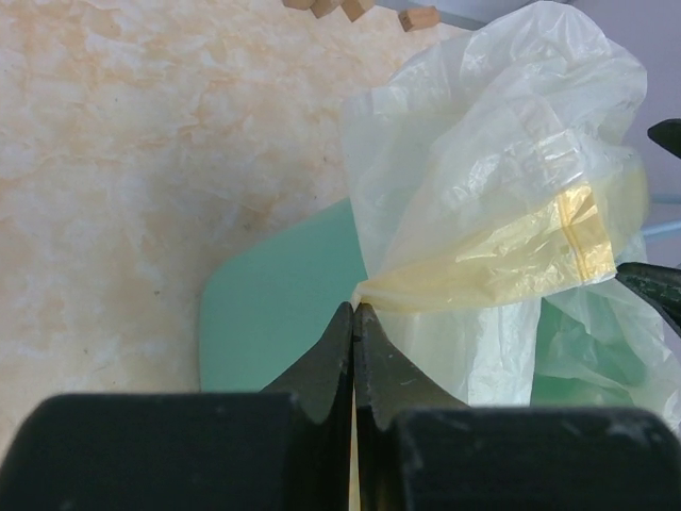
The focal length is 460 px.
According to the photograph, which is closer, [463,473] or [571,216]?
[463,473]

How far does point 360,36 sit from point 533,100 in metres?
0.472

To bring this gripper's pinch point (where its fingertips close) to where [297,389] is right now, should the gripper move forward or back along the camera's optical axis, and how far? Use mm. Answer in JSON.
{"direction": "back", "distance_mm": 67}

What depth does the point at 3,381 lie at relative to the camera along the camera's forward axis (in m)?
0.296

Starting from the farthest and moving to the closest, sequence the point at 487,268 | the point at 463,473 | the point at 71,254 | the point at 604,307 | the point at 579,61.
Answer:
1. the point at 71,254
2. the point at 604,307
3. the point at 579,61
4. the point at 487,268
5. the point at 463,473

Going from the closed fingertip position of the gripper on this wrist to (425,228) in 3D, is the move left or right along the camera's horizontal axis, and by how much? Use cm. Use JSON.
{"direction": "right", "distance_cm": 2.1}

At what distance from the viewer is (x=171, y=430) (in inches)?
1.28

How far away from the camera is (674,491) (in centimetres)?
2.9

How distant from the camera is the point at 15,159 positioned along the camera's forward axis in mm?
322

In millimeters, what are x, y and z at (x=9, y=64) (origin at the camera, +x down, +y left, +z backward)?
(-135, 234, -329)

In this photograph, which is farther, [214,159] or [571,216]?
[214,159]

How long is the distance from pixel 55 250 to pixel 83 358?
78 mm

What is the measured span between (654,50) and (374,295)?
0.780m

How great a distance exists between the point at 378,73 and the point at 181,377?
1.386 ft

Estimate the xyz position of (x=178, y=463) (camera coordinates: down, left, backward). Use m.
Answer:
(0.014, 0.011, -0.031)

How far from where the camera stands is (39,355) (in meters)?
0.311

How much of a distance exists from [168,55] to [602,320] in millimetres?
401

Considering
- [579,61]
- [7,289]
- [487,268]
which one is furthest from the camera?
[7,289]

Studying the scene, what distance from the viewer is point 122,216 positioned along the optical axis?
1.177 ft

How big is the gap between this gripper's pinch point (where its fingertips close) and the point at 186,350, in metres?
0.262

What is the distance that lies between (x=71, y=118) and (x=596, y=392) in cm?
41.2

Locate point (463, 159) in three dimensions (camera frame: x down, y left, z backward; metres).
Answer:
(-0.031, -0.040, -0.147)

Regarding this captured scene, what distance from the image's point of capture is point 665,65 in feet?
2.190

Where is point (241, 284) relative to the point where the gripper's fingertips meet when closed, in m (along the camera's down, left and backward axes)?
(0.002, 0.077, -0.188)

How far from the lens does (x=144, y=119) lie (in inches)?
15.06

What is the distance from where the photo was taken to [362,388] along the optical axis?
0.084 metres

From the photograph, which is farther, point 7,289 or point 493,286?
point 7,289
